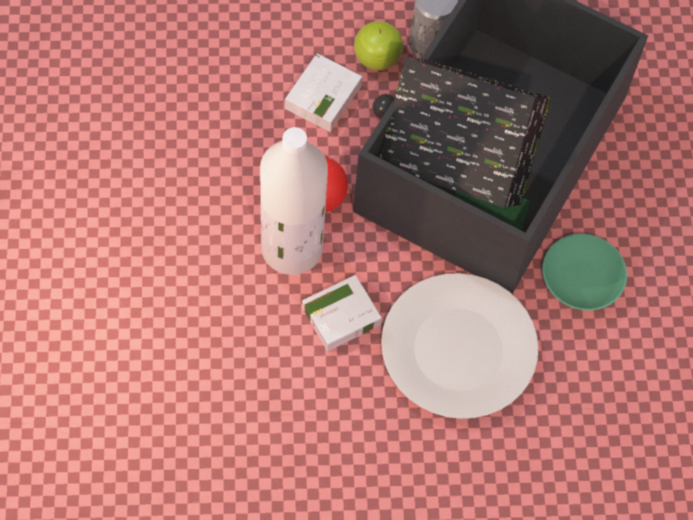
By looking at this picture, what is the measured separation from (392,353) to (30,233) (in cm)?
54.6

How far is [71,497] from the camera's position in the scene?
2196mm

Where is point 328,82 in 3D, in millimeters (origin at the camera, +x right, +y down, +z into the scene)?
(-26, -263, 2459)

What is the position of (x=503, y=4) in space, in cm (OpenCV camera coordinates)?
(23.3, -37.8, 245.4)

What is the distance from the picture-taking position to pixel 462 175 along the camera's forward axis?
2241mm

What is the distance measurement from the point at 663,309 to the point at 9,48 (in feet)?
3.431

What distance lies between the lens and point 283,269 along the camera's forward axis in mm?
2341

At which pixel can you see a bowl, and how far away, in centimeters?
[585,272], 236.7 centimeters

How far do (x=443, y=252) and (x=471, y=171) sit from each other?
0.166 meters

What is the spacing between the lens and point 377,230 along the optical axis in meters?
2.388

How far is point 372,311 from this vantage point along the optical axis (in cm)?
230.2

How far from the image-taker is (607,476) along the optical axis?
2239 millimetres

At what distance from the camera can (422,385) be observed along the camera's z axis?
7.466 ft

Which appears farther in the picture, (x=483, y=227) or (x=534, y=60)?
(x=534, y=60)

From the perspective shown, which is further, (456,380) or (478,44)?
(478,44)

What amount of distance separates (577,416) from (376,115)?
537 millimetres

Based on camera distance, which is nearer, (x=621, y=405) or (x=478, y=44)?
(x=621, y=405)

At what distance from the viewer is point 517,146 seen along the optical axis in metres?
2.200
